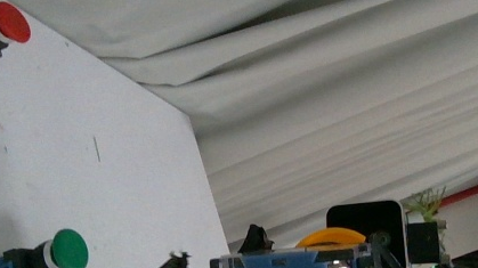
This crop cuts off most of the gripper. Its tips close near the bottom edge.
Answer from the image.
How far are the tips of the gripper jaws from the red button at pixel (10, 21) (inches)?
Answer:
around 16.7 inches
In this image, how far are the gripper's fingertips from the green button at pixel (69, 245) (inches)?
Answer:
around 13.0 inches
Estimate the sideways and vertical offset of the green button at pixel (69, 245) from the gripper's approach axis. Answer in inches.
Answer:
left: 7.5 inches and down: 6.7 inches
